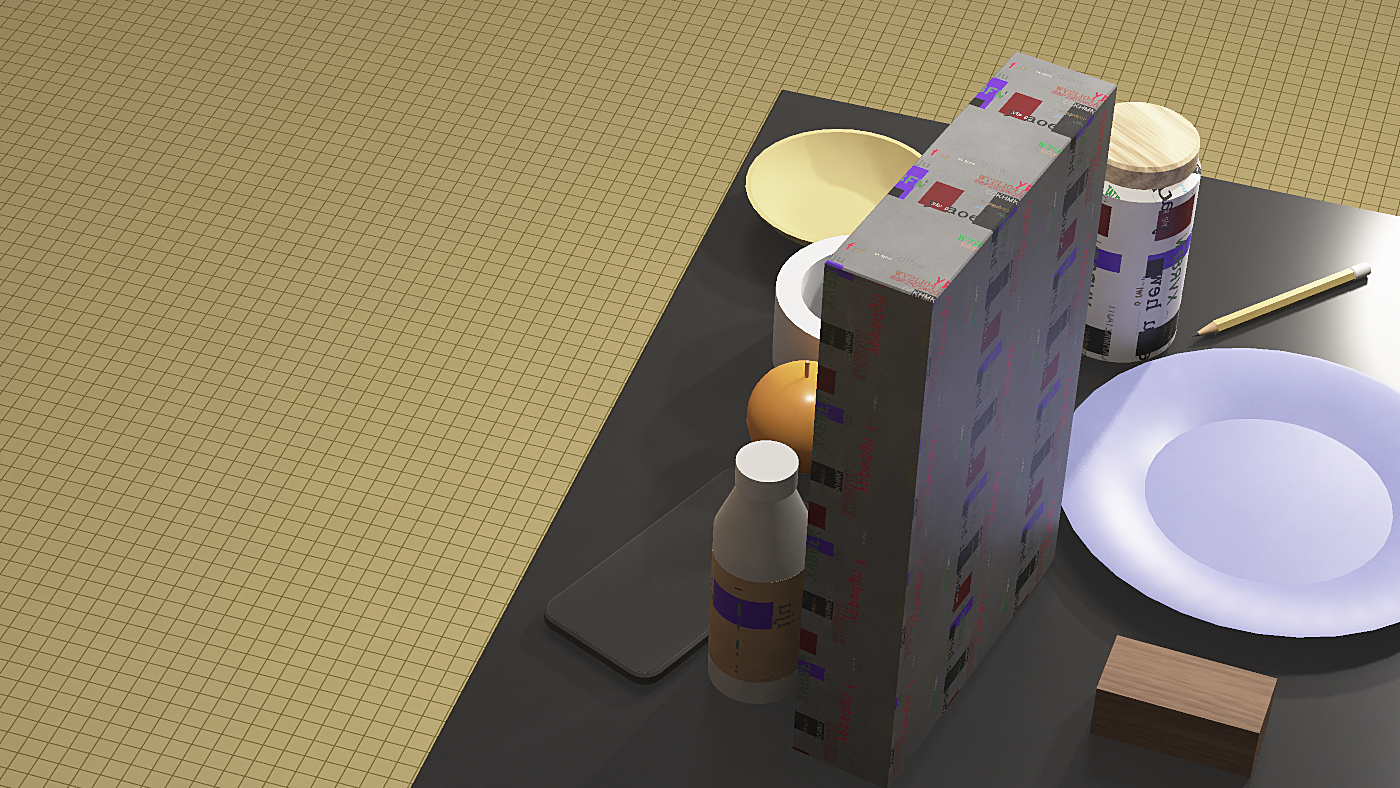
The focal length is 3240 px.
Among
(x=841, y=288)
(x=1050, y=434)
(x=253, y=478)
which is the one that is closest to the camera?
(x=841, y=288)

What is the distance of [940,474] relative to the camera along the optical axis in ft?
4.82

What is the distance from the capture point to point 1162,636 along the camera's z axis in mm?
1656

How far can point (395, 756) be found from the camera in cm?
263.3

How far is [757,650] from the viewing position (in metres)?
1.59

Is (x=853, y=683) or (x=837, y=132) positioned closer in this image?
(x=853, y=683)

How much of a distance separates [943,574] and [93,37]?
207.5 cm

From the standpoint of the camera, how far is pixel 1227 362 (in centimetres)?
180.5

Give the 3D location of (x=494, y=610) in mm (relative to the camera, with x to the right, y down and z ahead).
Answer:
(-175, 185, 2766)

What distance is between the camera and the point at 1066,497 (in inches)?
67.49

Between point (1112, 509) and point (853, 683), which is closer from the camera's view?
point (853, 683)

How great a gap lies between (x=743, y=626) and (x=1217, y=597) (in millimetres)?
258

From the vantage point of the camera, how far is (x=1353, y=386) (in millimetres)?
1793

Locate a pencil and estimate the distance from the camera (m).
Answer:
(1286, 299), 1.860 m

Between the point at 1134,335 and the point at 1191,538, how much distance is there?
0.14 meters

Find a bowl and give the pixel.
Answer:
[825, 181]

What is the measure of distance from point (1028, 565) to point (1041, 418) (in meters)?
0.10

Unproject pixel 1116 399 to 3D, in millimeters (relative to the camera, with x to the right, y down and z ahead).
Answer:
(229, 3, 1779)

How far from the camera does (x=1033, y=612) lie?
65.63 inches
